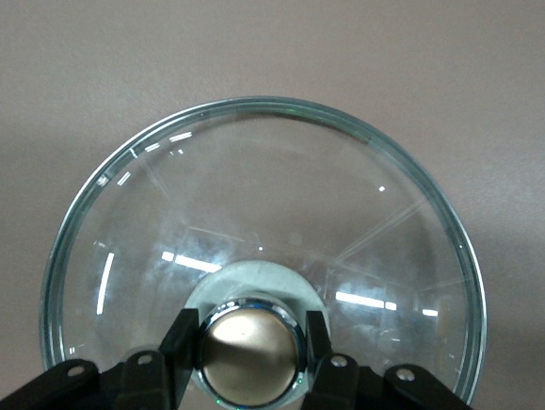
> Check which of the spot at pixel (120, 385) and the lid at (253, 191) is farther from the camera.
The lid at (253, 191)
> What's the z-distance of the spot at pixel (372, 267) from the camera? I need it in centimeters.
20.9 cm
